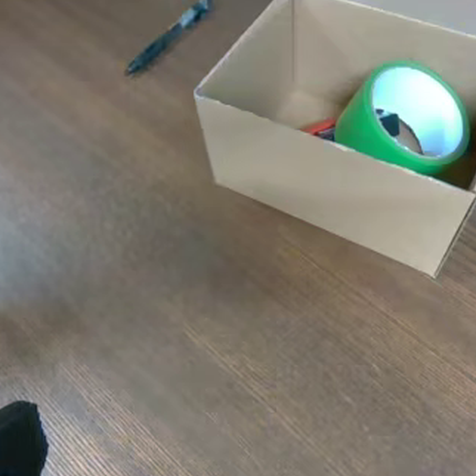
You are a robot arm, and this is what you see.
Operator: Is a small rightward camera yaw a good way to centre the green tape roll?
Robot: yes
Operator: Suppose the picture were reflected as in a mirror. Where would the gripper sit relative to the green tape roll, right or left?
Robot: right
